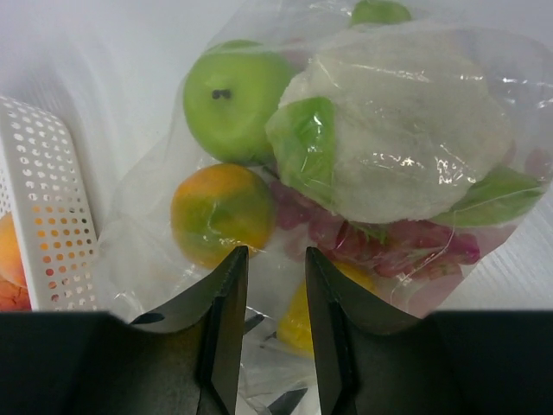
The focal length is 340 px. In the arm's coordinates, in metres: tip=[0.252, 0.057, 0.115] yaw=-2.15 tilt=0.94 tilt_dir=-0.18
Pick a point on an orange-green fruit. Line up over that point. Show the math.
Orange-green fruit: pixel (221, 207)
Where the gripper would land: (322, 241)
Gap right in the image: about -0.044 m
Gap up in the image: about 0.020 m
Image right, in the arm's axes = (cos(yaw), sin(yaw)) = (cos(-2.15), sin(-2.15)) = (-0.547, -0.837)
Image up, in the arm's axes = (-sin(yaw), cos(yaw)) = (0.837, -0.547)
Move = gap right * image right + gap up * image up = -0.044 * (-0.547, -0.837) + 0.020 * (0.837, -0.547) = (0.041, 0.026) m
New position = tip + move = (0.252, 0.057) + (0.041, 0.026) = (0.293, 0.083) m
Distance to move = sqrt(0.041^2 + 0.026^2) = 0.049 m
Already lined up (within 0.02 m)? 0.049 >= 0.02, so no
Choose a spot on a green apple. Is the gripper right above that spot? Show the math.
Green apple: pixel (235, 86)
Where the gripper would land: (322, 241)
Gap right in the image: about -0.041 m
Gap up in the image: about 0.089 m
Image right, in the arm's axes = (cos(yaw), sin(yaw)) = (cos(-2.15), sin(-2.15)) = (-0.547, -0.837)
Image up, in the arm's axes = (-sin(yaw), cos(yaw)) = (0.837, -0.547)
Move = gap right * image right + gap up * image up = -0.041 * (-0.547, -0.837) + 0.089 * (0.837, -0.547) = (0.097, -0.014) m
New position = tip + move = (0.252, 0.057) + (0.097, -0.014) = (0.349, 0.043) m
Distance to move = sqrt(0.097^2 + (-0.014)^2) = 0.098 m
Lined up (within 0.02 m)? 0.098 >= 0.02, so no
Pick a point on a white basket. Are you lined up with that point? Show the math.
White basket: pixel (43, 194)
Where the gripper would land: (322, 241)
Gap right in the image: about -0.265 m
Gap up in the image: about 0.032 m
Image right, in the arm's axes = (cos(yaw), sin(yaw)) = (cos(-2.15), sin(-2.15)) = (-0.547, -0.837)
Image up, in the arm's axes = (-sin(yaw), cos(yaw)) = (0.837, -0.547)
Move = gap right * image right + gap up * image up = -0.265 * (-0.547, -0.837) + 0.032 * (0.837, -0.547) = (0.172, 0.204) m
New position = tip + move = (0.252, 0.057) + (0.172, 0.204) = (0.424, 0.261) m
Distance to move = sqrt(0.172^2 + 0.204^2) = 0.267 m
Lined up (within 0.02 m)? 0.267 >= 0.02, so no
